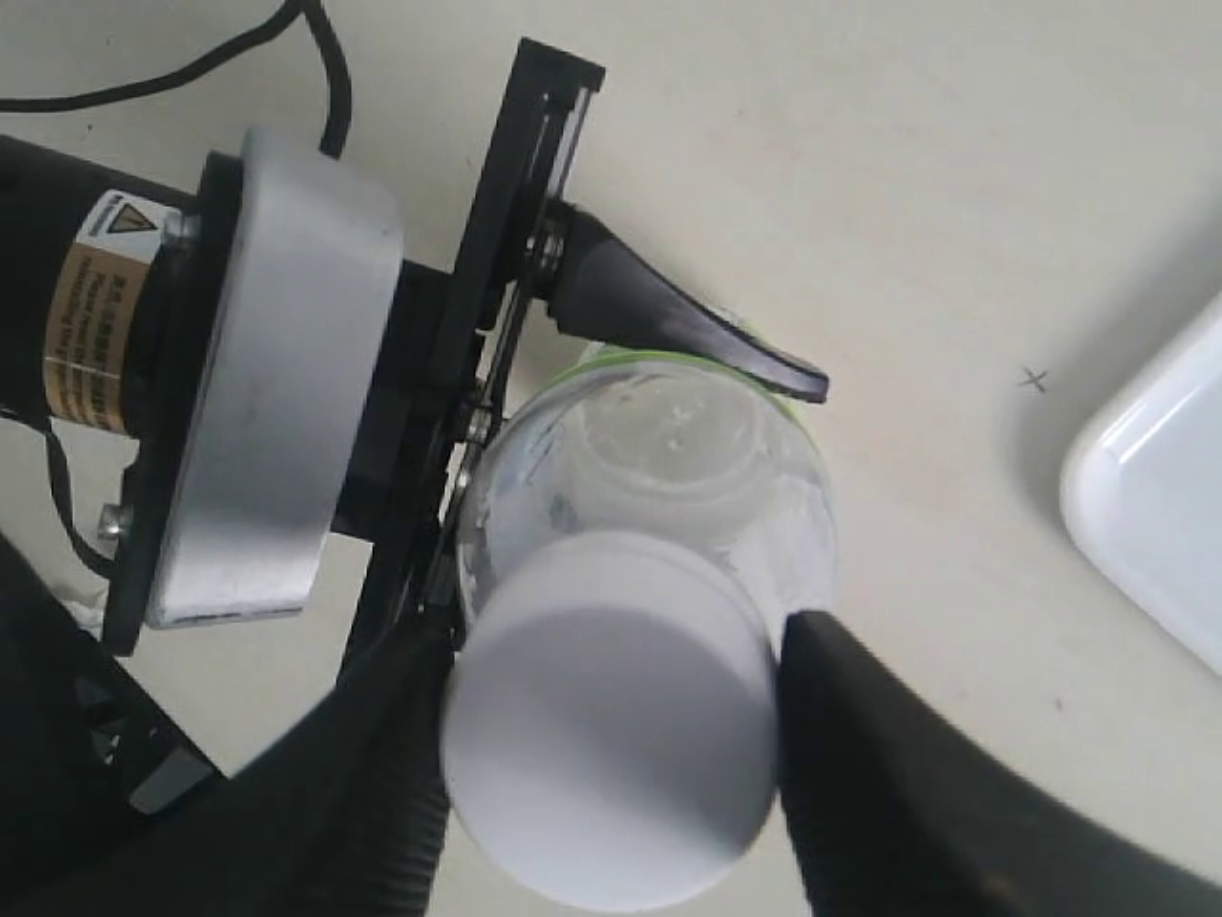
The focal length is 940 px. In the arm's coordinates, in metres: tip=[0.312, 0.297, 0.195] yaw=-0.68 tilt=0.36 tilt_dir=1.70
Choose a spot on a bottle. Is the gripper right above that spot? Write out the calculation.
Bottle: pixel (621, 726)
Spot straight below the gripper: (620, 686)
Offset right in the image ~ 0.005 m
Offset up in the image ~ 0.002 m
Image right, in the arm's axes = (cos(yaw), sin(yaw)) = (cos(-0.68), sin(-0.68)) = (0.778, -0.629)
Image up, in the arm's axes = (-sin(yaw), cos(yaw)) = (0.629, 0.778)
Move = offset right * image right + offset up * image up = 0.005 * (0.778, -0.629) + 0.002 * (0.629, 0.778) = (0.005, -0.002) m
Target = tip + move = (0.312, 0.297) + (0.005, -0.002) = (0.317, 0.295) m
Distance to move = sqrt(0.005**2 + (-0.002)**2) = 0.005 m
Lined up (within 0.02 m)? 0.005 < 0.02, so yes
